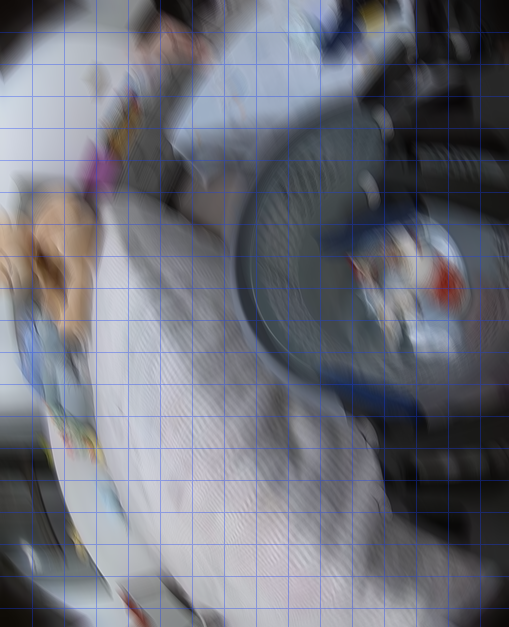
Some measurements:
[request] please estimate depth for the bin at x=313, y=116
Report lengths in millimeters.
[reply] 163
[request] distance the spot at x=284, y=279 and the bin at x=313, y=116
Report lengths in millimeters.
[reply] 175
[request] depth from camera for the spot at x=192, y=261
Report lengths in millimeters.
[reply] 503
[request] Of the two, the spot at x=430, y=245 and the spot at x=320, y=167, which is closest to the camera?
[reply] spot at x=320, y=167
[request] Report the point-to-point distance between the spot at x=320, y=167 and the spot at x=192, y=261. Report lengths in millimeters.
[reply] 360
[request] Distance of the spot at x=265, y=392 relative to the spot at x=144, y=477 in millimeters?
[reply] 340
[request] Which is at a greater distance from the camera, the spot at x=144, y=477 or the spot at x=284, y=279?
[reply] spot at x=144, y=477
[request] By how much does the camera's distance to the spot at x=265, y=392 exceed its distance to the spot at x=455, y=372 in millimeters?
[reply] 124
